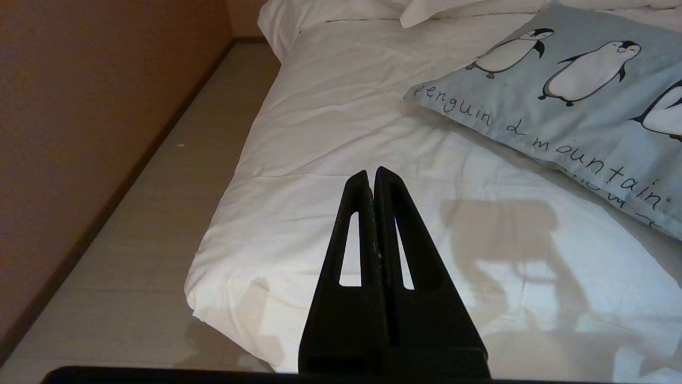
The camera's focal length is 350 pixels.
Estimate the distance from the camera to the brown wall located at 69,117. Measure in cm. The brown wall located at 69,117 sits about 109.4 centimeters away.
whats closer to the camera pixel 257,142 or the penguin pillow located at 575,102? The penguin pillow located at 575,102 is closer to the camera.
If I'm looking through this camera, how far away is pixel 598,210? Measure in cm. I'd say 45.5 centimeters.
